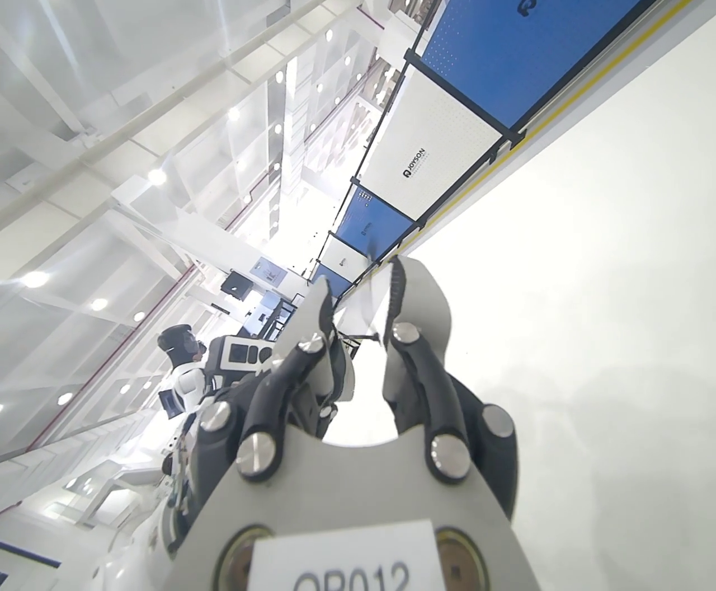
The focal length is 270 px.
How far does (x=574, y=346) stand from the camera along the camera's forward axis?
0.565ft

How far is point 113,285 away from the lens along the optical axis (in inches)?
242.42

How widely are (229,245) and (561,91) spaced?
559.6 centimetres

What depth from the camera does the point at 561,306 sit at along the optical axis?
0.645 feet

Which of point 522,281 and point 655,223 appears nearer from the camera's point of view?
point 655,223

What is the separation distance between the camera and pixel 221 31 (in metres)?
5.811

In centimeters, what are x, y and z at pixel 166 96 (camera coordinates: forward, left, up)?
(558.6, 443.0, 416.2)

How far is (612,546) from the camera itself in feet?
0.359

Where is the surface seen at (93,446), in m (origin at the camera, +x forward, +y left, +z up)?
(6.786, 7.474, -4.570)

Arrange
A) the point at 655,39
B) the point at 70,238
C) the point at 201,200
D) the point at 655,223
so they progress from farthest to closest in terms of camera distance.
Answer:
the point at 201,200
the point at 70,238
the point at 655,39
the point at 655,223

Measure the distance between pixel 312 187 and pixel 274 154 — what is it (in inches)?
62.26

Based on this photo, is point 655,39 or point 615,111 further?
point 655,39

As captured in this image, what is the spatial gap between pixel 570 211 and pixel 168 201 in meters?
6.562

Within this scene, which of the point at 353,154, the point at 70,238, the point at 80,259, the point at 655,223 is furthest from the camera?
the point at 353,154

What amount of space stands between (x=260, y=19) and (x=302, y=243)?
5783 millimetres

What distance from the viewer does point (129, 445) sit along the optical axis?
693.2 centimetres

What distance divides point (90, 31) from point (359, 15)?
7.526 metres

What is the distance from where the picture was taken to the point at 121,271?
6173 millimetres

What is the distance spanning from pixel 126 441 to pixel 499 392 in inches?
428.77

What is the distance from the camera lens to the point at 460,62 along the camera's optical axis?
71.58 inches

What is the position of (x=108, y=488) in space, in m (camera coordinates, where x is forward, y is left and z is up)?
(6.032, 6.282, -5.100)

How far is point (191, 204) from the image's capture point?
658.2 cm
